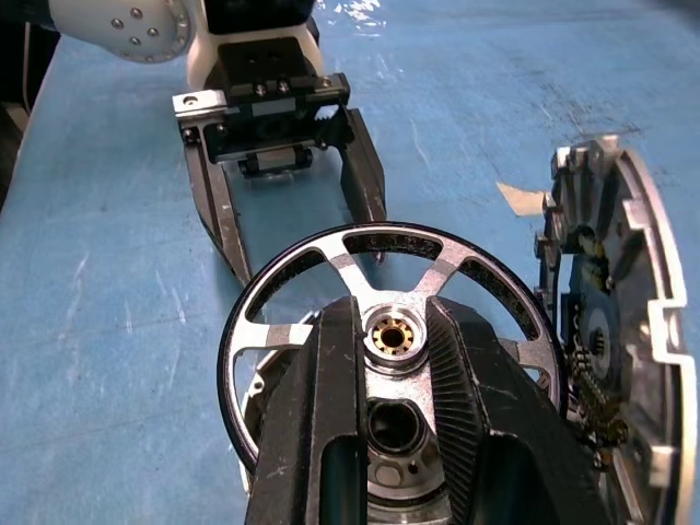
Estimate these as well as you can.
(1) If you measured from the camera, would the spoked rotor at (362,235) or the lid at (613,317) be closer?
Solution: the lid
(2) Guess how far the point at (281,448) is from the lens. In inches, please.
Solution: approximately 2.4 in
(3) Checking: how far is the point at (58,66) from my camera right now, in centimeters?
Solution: approximately 30.7 cm
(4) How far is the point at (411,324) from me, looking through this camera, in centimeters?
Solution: approximately 10.1 cm
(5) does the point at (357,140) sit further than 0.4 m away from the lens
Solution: no
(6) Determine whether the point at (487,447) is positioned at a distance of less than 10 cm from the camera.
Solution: yes
